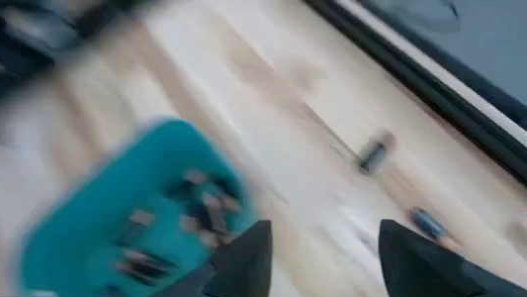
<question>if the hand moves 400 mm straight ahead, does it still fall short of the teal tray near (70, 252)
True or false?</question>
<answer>False.</answer>
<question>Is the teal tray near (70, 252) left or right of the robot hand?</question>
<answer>Left.</answer>
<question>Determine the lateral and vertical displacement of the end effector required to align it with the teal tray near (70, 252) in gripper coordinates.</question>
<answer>240 mm to the left, 124 mm down.</answer>
